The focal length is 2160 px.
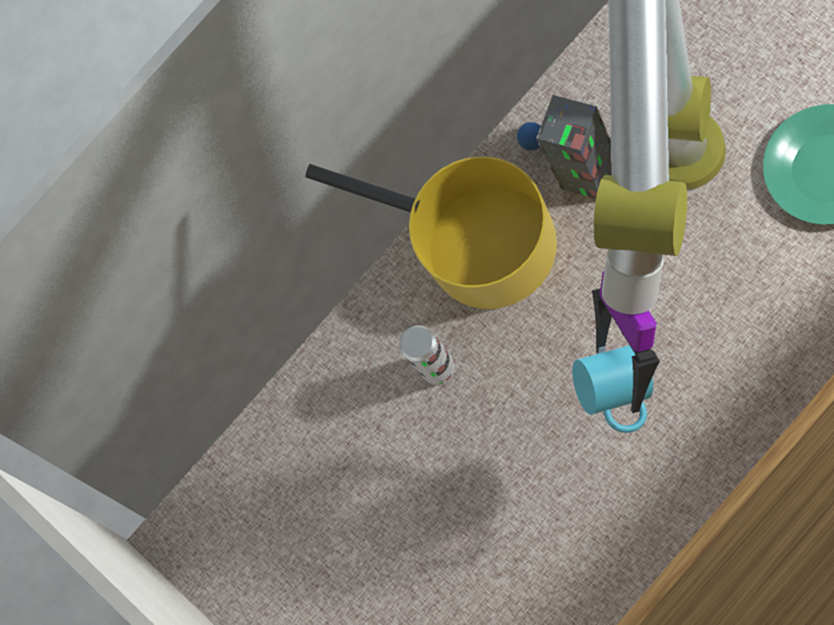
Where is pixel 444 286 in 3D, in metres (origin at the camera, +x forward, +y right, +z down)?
(3.148, 0.040, -0.037)

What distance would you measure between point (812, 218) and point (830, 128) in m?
0.15

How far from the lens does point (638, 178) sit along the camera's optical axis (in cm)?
259.6

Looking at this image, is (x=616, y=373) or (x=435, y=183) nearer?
(x=616, y=373)

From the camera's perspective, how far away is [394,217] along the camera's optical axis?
3.95 metres

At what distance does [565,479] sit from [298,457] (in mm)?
401

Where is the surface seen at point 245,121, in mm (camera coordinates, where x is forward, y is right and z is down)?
(3318, -264, -294)

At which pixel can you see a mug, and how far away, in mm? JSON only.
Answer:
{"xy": [608, 385], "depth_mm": 2824}

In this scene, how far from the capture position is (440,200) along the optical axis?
3.21m

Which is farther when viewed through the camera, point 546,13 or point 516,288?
point 546,13

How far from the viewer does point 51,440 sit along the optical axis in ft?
11.48

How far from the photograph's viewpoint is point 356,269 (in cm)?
396.6

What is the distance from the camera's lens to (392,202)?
314.6 centimetres

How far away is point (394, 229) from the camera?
3982mm

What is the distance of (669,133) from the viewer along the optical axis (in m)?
3.00

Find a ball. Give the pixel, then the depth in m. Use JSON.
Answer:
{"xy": [528, 135], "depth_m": 3.210}

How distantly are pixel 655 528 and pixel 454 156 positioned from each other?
114.4 centimetres

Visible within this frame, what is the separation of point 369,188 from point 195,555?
23.53 inches
